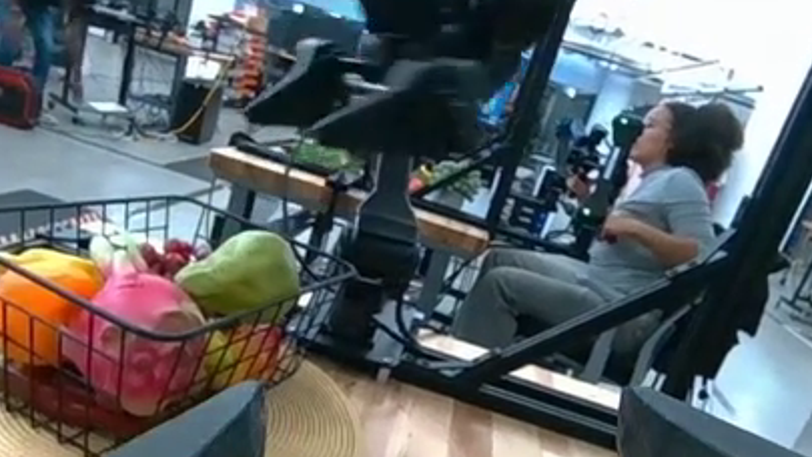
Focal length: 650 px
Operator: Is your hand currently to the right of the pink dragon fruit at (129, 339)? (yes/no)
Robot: Yes.
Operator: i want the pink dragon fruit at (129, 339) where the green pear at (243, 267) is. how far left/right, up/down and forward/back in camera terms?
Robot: Right: 1.9 in, up: 2.0 in, forward: 3.7 in.
